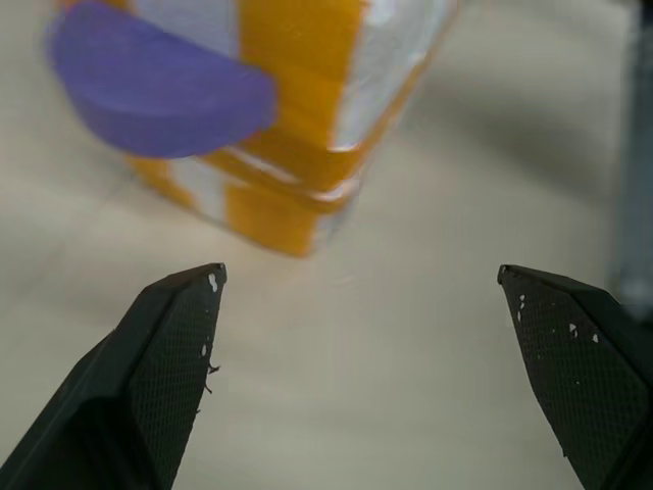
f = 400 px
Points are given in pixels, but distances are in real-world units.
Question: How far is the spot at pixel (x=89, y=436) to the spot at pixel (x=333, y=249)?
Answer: 23.9cm

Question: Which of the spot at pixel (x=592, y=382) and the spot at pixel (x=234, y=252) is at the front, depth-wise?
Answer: The spot at pixel (x=592, y=382) is in front.

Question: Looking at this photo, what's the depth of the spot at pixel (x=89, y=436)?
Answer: 5.7cm or so.

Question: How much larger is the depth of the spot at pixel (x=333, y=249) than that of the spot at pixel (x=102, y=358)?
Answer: Approximately 22.9cm.

